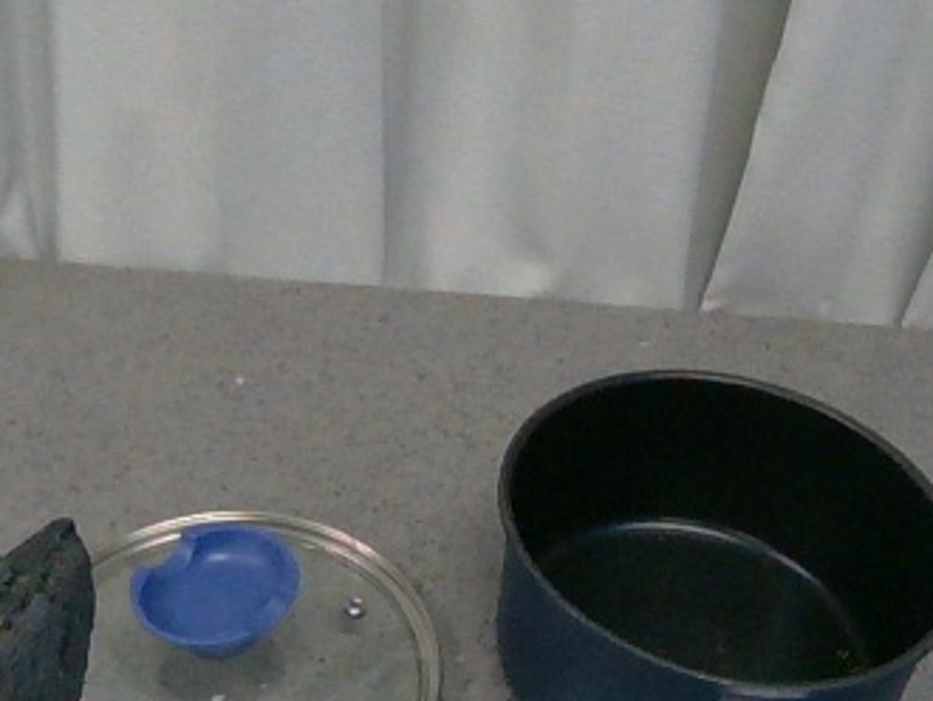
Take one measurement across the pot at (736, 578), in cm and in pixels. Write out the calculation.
True size: about 13.5 cm
Opposite edges: (514, 689), (901, 698)
Size in pixels = sqrt((901 - 514)^2 + (698 - 689)^2) = 387 px
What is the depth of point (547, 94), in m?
0.633
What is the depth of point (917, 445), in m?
0.604
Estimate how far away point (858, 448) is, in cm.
45.3
